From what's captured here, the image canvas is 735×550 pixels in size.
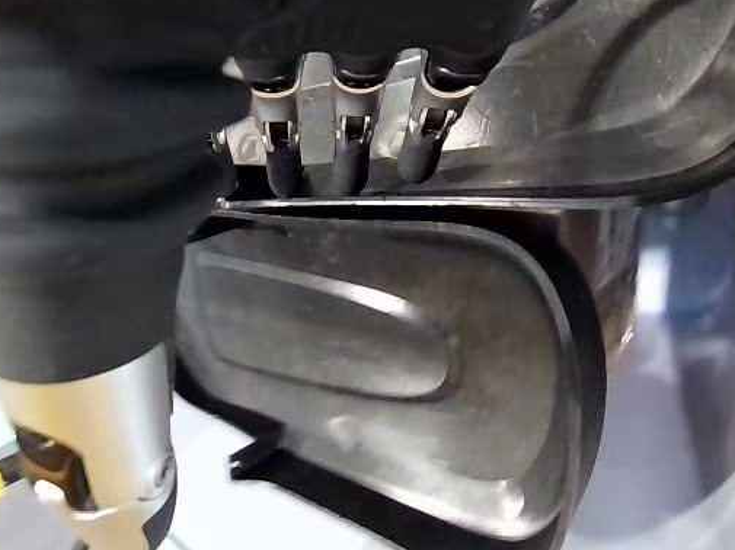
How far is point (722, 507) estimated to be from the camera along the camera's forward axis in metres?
0.154

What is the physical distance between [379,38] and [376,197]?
0.091m

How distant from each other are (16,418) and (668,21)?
0.178m

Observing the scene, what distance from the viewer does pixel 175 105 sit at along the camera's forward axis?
54 mm

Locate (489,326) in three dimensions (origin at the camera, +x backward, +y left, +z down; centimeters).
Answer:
(-18.1, -4.7, 2.0)

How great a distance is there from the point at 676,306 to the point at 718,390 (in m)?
0.028

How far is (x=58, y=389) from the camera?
0.068 meters

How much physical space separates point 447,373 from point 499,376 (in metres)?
0.022

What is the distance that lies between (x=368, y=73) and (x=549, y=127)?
0.221ft

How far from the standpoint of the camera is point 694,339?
0.494 feet

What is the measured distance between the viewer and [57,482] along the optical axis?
7.8 cm

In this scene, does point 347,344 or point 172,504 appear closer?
point 172,504

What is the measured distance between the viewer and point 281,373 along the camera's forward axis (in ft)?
0.850

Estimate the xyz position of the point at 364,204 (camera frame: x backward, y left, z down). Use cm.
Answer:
(-16.2, 0.1, -2.5)

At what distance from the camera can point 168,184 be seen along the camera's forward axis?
0.060 m

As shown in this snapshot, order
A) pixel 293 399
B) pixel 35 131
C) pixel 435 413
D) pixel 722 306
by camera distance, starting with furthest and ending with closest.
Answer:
pixel 293 399
pixel 435 413
pixel 722 306
pixel 35 131

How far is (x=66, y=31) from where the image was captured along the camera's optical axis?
42mm

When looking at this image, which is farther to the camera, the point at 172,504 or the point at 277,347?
the point at 277,347

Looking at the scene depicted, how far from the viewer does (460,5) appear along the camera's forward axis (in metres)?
0.070

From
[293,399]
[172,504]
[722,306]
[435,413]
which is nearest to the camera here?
[172,504]

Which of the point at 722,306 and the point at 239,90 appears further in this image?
the point at 722,306

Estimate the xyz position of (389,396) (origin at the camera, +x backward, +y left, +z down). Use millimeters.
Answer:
(-219, -10, 58)

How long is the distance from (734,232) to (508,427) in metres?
0.100
